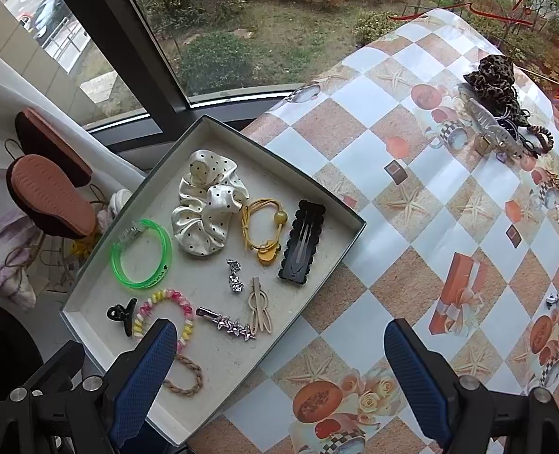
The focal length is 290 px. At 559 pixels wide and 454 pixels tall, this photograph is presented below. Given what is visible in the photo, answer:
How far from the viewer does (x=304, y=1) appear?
4.083ft

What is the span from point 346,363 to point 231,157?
251 mm

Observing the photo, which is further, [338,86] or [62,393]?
[338,86]

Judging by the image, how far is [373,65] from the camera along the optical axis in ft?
1.137

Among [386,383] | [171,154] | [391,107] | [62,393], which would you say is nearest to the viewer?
[62,393]

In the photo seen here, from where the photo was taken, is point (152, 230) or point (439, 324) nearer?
point (439, 324)

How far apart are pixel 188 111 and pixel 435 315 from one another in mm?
809

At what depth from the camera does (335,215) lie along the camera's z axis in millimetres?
288

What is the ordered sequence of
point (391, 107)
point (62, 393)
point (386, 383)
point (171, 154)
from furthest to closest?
point (391, 107), point (171, 154), point (386, 383), point (62, 393)

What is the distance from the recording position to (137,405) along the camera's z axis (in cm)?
7.2

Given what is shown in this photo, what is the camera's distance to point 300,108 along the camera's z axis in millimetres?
334

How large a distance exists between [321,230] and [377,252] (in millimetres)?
64

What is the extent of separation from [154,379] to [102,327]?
0.265m

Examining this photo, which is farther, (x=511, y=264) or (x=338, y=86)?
(x=338, y=86)

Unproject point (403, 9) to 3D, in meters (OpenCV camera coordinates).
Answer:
(0.640, -1.149, 1.110)

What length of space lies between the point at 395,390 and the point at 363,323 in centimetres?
8.2

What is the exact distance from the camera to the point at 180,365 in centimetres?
26.7

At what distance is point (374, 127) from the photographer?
0.321m

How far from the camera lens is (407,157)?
0.310 meters

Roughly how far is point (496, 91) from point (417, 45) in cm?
14.2

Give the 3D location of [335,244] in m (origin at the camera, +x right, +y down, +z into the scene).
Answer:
(0.055, 0.017, 0.287)

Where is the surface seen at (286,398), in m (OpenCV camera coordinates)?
(0.007, 0.171, 0.256)

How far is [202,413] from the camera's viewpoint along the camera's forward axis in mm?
253
